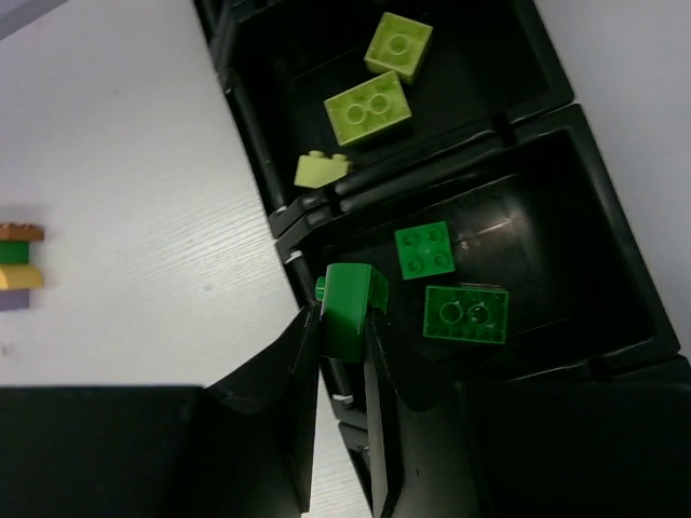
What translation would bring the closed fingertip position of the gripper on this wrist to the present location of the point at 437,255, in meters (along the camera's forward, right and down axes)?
(0.107, 0.058, -0.022)

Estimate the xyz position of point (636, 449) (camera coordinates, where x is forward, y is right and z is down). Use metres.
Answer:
(0.030, 0.021, 0.014)

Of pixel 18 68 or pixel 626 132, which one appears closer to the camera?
pixel 626 132

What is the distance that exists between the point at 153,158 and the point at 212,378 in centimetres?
17.6

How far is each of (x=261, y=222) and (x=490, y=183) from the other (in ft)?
0.52

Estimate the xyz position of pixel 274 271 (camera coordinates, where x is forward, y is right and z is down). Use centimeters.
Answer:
(30.7, -4.8, 1.0)

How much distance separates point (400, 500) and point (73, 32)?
428mm

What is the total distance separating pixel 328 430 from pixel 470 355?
11.3 cm

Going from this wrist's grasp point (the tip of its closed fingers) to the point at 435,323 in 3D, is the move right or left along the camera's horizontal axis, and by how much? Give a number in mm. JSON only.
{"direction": "right", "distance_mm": 56}

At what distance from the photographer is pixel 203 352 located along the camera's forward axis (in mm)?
320

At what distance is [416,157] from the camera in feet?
0.68

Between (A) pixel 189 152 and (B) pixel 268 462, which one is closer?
(B) pixel 268 462

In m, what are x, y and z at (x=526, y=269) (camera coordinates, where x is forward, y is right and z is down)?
(0.264, 0.115, 0.007)

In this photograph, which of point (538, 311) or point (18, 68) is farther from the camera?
point (18, 68)

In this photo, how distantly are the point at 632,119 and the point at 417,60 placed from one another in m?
0.13

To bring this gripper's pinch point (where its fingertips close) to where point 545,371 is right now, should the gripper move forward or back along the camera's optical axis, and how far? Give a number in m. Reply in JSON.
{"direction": "forward", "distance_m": 0.044}

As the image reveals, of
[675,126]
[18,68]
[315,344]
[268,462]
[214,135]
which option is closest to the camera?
[268,462]

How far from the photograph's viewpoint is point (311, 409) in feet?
0.33

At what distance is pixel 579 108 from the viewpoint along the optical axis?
18.9 cm

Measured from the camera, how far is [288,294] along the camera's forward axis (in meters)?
0.30

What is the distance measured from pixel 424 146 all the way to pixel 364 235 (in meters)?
0.09

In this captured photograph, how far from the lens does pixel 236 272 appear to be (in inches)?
12.34

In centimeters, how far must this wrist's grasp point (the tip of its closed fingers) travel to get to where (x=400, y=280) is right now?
13.8

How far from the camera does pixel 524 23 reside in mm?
195

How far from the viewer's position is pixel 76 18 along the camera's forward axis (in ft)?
1.14

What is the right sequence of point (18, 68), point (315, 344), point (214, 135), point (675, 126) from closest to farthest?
1. point (315, 344)
2. point (675, 126)
3. point (214, 135)
4. point (18, 68)

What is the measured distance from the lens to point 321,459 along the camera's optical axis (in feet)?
0.98
